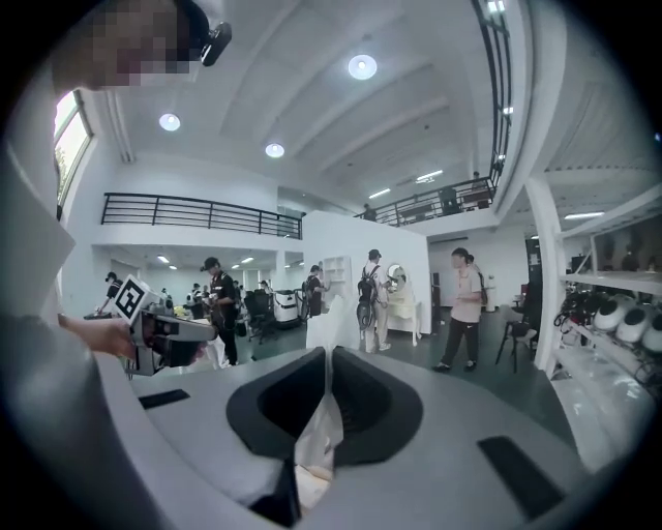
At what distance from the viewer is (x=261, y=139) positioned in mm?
3822

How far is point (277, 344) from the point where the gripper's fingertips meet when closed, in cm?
346.1

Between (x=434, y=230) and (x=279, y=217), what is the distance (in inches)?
184.65

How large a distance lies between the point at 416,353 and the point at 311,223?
169.40 inches

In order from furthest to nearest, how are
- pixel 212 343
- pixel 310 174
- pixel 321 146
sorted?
pixel 310 174, pixel 321 146, pixel 212 343

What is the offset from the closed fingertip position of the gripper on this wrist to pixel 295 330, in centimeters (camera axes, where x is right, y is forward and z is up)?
(-94.9, 372.8, -161.2)

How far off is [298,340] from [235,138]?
20.007ft

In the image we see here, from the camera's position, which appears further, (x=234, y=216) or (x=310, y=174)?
(x=310, y=174)

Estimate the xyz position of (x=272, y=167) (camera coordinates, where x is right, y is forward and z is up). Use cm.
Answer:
(-199.7, 451.8, 336.1)

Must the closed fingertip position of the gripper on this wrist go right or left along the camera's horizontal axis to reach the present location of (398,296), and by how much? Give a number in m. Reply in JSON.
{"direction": "right", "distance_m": 1.415}

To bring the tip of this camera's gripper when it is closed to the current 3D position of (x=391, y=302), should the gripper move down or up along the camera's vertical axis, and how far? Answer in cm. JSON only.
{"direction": "down", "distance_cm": 71.3}

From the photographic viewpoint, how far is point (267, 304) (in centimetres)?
381.8

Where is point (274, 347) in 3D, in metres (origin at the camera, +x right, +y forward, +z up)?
(-1.155, 2.827, -1.618)

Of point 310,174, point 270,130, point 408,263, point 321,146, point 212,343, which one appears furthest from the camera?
point 310,174

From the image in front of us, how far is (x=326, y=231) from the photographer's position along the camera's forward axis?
4.342m

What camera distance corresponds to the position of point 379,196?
235.26 inches

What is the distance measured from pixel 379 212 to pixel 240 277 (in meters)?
5.364

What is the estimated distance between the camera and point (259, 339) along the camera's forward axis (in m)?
3.185

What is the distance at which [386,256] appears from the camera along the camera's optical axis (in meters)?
3.319

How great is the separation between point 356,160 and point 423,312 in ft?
17.978

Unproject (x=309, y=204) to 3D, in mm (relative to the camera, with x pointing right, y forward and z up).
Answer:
(-863, 5773, 2438)

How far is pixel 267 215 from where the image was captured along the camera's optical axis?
4522mm

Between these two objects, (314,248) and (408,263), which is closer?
(408,263)

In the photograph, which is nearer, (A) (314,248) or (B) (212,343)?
(B) (212,343)

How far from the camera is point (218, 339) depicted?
56.42 inches

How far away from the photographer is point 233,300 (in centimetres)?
192.3

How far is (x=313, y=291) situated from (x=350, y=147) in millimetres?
4865
